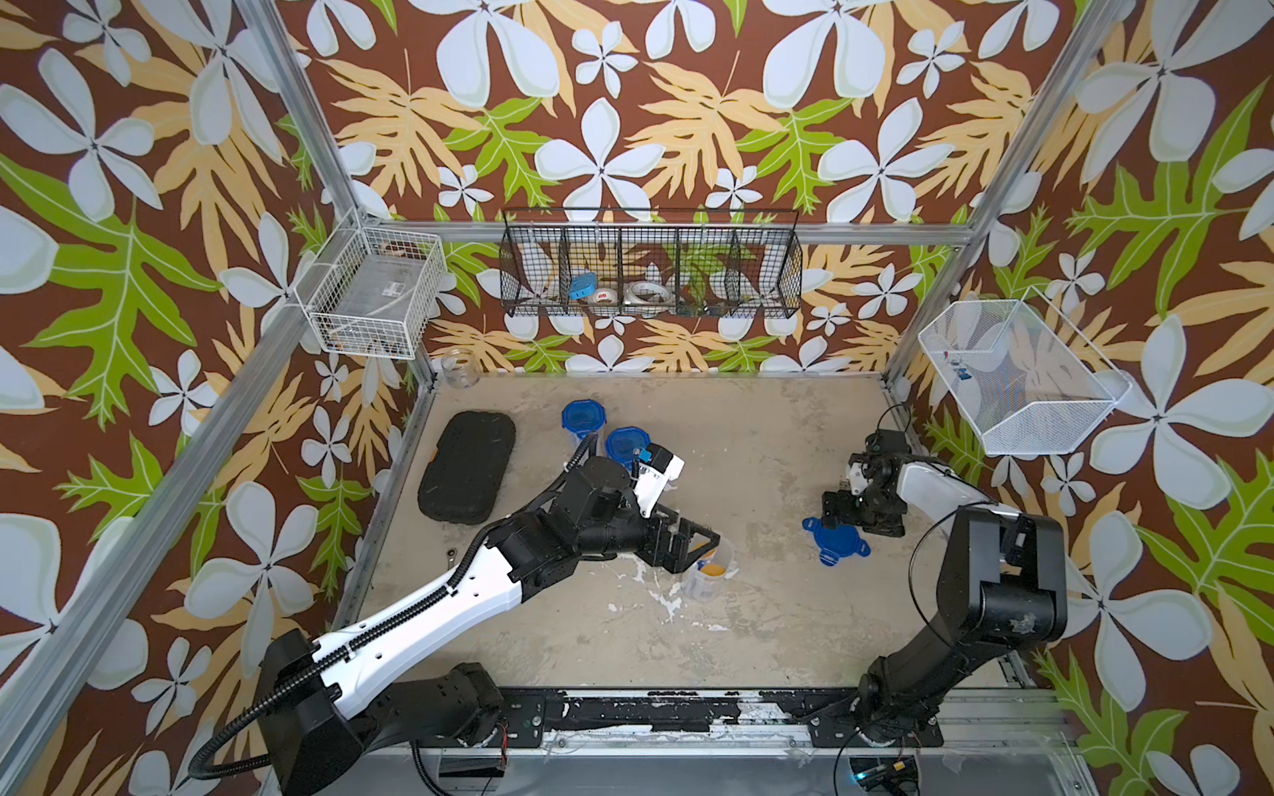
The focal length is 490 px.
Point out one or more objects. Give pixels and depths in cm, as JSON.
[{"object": "glass jar corner", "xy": [462, 369], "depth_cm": 124.3}, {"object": "black rubber mat", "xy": [461, 479], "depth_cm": 96.4}]
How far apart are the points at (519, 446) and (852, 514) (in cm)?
70.2
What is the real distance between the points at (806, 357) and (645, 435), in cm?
54.6
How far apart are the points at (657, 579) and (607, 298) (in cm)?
56.0
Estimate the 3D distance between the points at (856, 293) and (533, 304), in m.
0.73
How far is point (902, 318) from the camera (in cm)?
113.5
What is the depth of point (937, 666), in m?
0.57
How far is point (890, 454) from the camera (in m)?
0.72
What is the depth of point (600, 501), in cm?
53.9
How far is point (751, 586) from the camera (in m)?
0.90
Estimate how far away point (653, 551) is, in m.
0.60
